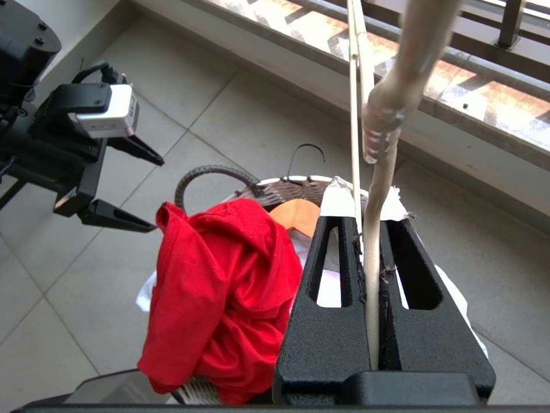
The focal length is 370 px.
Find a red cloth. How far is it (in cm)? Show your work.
Pixel: (228, 267)
Edge pixels: (211, 381), (234, 201)
Size in the image = √((234 − 211)² + (381 − 201)²) = 181 px
Actual size ≈ 20.8 cm
Depth = focal length × actual size ÷ size in the image = 370 × 20.8 ÷ 181 = 42.5 cm
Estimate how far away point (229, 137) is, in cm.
105.7
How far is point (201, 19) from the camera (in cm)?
102.5
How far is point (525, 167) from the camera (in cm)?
61.1
